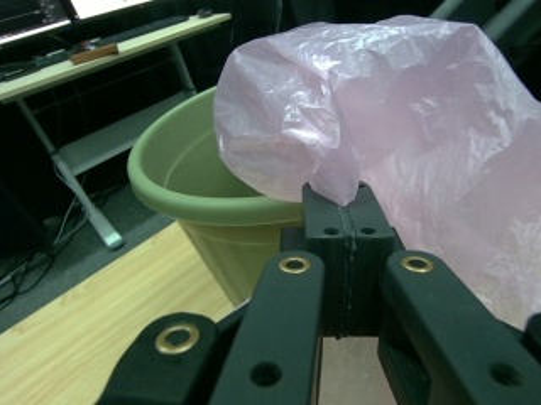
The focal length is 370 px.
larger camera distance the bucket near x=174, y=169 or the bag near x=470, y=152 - The bucket
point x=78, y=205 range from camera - 198 cm
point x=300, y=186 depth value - 12 cm
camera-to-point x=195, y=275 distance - 43 cm
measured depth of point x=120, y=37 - 163 cm
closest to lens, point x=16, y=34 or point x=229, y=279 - Point x=229, y=279
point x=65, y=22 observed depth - 163 cm
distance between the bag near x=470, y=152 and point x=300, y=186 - 6 cm
